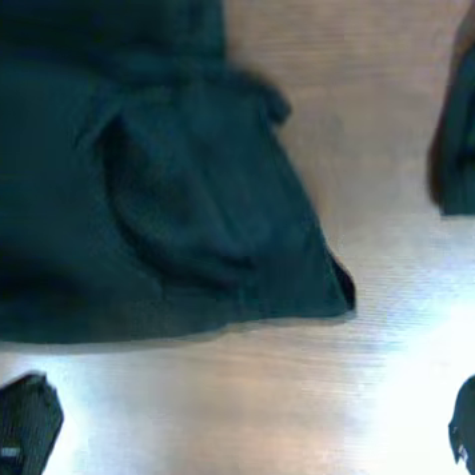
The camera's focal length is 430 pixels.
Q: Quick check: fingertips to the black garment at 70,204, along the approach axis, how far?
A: 209 millimeters or so.
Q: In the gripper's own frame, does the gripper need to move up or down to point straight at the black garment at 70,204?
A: In the gripper's own frame, the vertical direction toward the black garment at 70,204 is down.
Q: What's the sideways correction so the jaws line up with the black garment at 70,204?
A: For the black garment at 70,204: 130 millimeters to the left.
